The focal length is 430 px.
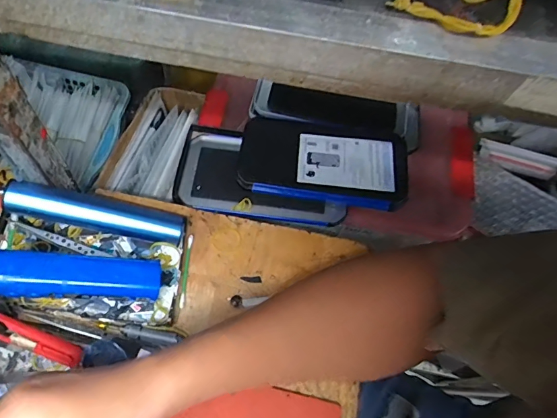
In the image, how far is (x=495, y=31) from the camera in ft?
0.76

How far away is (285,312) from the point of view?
12.67 inches

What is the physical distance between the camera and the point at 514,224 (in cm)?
55.4

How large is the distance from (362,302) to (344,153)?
0.19 m

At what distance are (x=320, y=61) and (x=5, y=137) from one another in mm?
239

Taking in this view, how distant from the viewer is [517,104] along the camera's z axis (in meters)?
0.24

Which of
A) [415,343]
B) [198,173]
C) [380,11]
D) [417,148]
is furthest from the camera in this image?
[417,148]

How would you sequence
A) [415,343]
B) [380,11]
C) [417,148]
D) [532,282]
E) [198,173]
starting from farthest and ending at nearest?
[417,148] → [198,173] → [415,343] → [532,282] → [380,11]

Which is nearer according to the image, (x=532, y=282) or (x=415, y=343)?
(x=532, y=282)

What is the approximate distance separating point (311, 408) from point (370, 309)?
0.10 meters

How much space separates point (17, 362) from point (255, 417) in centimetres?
20.7

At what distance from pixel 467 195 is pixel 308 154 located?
185 mm

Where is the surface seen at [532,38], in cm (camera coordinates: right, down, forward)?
(13.1, -8.9, 23.9)

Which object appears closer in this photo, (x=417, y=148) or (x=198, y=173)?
(x=198, y=173)

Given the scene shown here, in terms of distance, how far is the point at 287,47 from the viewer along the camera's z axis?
9.23 inches

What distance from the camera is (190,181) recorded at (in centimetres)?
44.7

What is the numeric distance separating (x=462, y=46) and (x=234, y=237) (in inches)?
10.08

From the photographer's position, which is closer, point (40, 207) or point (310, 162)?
point (40, 207)

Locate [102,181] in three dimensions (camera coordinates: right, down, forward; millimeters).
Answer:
(-224, -35, 519)

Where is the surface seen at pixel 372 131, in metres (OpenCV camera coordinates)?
(0.101, -0.085, 0.481)

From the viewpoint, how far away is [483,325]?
291 mm

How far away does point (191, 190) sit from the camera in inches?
17.41

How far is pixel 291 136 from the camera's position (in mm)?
476
